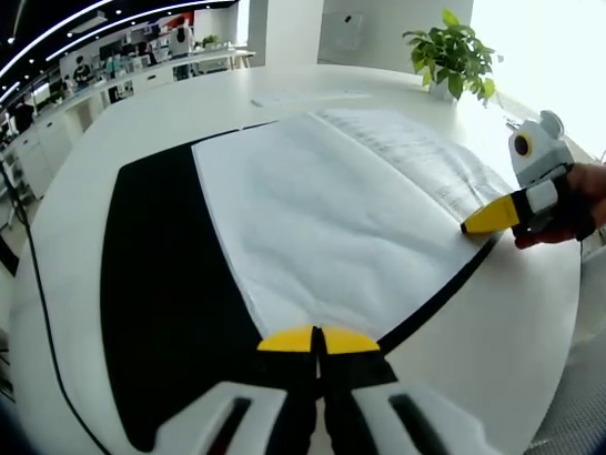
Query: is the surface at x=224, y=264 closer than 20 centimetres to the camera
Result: yes
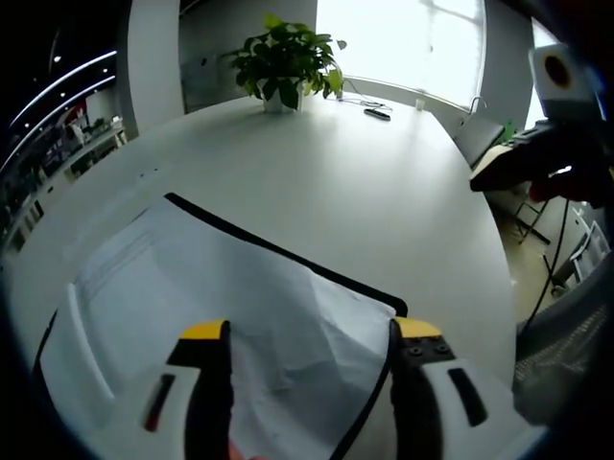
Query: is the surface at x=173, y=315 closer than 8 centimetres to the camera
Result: no
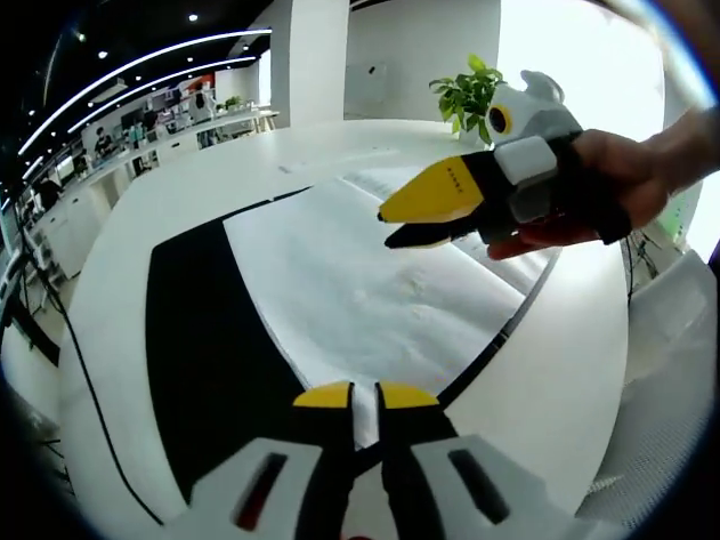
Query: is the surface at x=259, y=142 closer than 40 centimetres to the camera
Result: no
